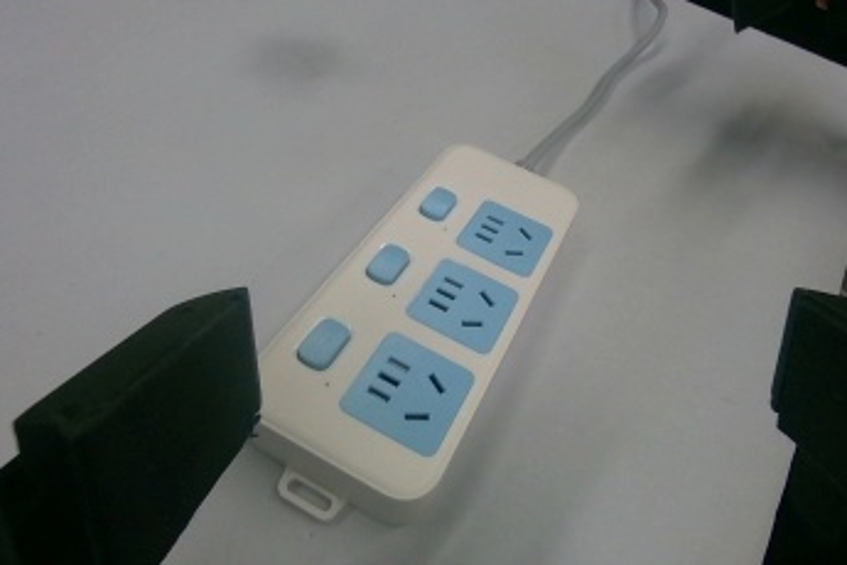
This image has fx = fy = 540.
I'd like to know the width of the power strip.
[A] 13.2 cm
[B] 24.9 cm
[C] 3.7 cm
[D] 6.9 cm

D

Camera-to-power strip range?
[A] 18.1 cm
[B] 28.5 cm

A

